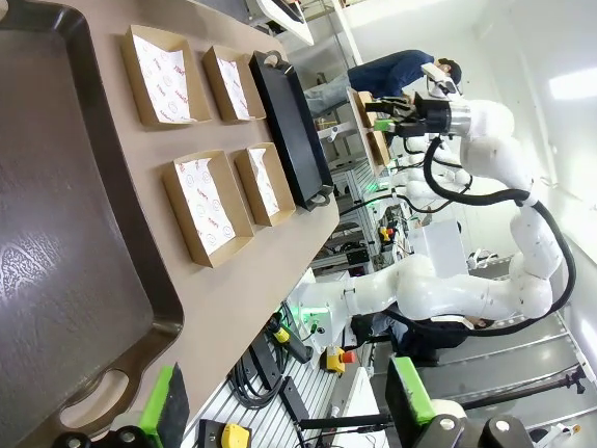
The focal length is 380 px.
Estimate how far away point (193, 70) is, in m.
0.535
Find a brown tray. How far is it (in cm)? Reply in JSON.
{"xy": [74, 300], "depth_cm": 29.2}
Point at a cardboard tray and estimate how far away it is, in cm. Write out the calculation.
Pixel: (219, 167)
Edges: (189, 155), (228, 258)
Apparent size = sqrt((228 - 189)^2 + (258 - 155)^2) = 110 px
Real size ≈ 15.5 cm
Distance from the camera = focal length * real size / apparent size = 380 * 15.5 / 110 = 53.5 cm
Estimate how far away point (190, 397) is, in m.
0.400
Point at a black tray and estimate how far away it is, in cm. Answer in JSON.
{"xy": [309, 153], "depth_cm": 100.2}
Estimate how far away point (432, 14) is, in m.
3.638
